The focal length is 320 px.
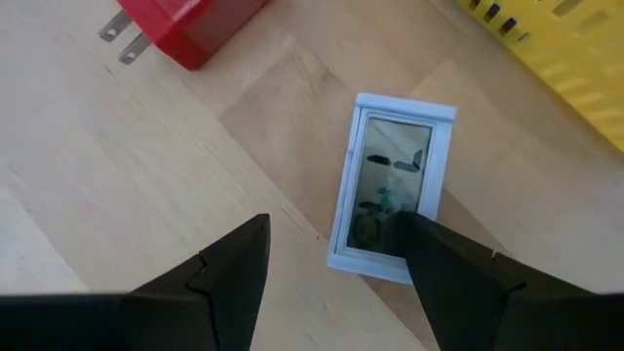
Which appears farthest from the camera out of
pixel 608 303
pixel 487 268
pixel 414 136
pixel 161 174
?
pixel 161 174

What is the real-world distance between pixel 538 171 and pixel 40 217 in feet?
0.661

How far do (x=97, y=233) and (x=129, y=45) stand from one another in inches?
3.17

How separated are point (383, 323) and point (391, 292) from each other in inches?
0.46

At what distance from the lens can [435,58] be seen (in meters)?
0.118

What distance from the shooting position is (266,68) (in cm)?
12.5

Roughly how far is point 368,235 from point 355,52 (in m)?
0.069

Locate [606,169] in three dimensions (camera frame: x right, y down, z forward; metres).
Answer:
(0.104, -0.002, 0.110)

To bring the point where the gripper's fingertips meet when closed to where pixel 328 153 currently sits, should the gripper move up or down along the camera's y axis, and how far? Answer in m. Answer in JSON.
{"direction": "up", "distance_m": 0.026}

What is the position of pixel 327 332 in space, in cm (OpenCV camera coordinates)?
(0.6, 6.1, 12.1)

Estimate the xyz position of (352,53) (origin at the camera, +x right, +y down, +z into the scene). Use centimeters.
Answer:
(1.6, -4.6, 12.2)

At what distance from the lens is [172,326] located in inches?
1.81

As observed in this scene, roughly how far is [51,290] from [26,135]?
0.068m

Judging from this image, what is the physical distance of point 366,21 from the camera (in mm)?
121

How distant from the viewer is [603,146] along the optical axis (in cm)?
11.1

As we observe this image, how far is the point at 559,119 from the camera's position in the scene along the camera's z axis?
11.3cm

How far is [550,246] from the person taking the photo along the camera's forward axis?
0.112 meters

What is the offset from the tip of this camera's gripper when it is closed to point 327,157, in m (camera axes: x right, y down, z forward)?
(-0.004, -0.025, 0.013)

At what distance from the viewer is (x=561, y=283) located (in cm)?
6.0

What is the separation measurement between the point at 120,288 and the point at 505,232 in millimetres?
153

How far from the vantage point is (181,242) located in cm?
12.8

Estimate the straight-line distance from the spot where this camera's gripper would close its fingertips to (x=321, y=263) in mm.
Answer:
21

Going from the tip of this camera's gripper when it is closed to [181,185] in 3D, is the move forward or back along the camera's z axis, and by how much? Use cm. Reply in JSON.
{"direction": "forward", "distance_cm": 1.9}

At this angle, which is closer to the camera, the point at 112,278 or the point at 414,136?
the point at 414,136

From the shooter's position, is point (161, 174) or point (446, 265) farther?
point (161, 174)

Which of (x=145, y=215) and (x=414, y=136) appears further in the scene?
(x=145, y=215)

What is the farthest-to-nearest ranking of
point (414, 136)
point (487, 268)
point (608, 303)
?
point (414, 136) > point (487, 268) > point (608, 303)
